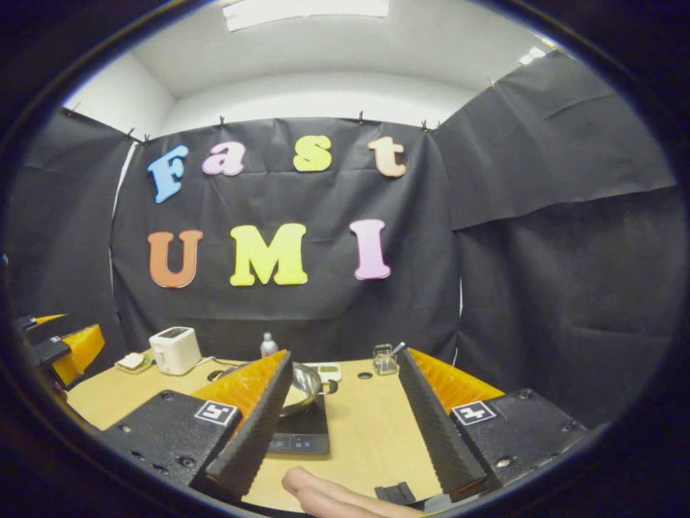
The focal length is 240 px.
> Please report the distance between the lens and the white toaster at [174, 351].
The white toaster at [174, 351] has a depth from the camera of 568 millimeters.
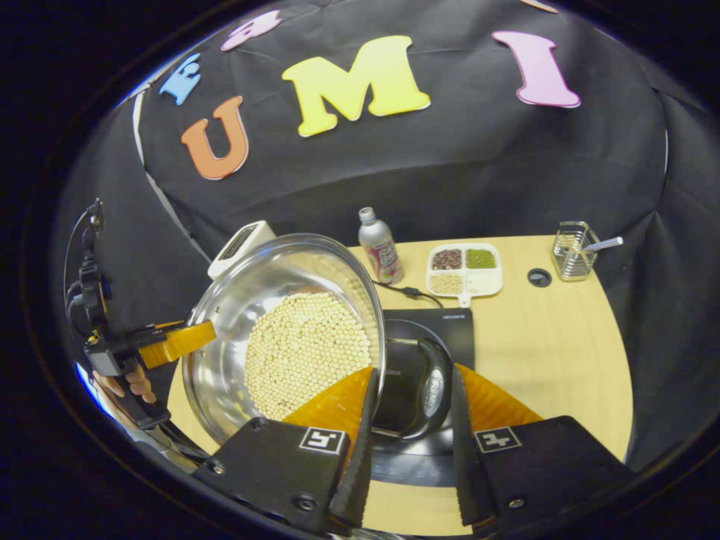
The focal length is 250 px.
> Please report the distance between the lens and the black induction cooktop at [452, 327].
The black induction cooktop at [452, 327] has a depth from the camera of 351 millimeters.
